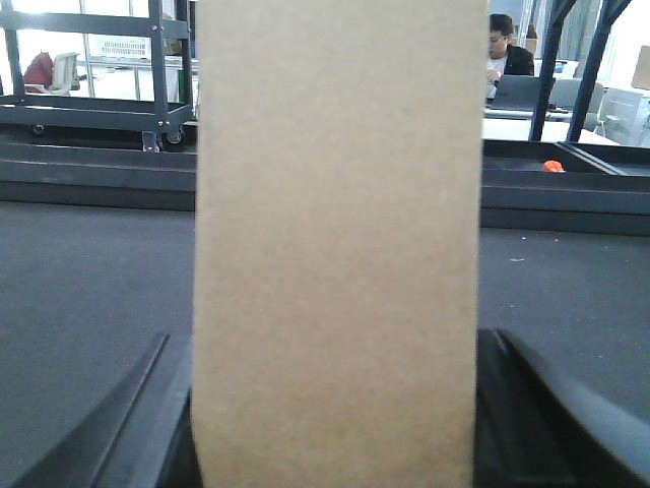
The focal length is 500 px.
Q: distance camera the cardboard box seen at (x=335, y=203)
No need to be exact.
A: about 9 cm
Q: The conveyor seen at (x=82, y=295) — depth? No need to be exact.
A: about 65 cm
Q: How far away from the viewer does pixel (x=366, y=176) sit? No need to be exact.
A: about 9 cm
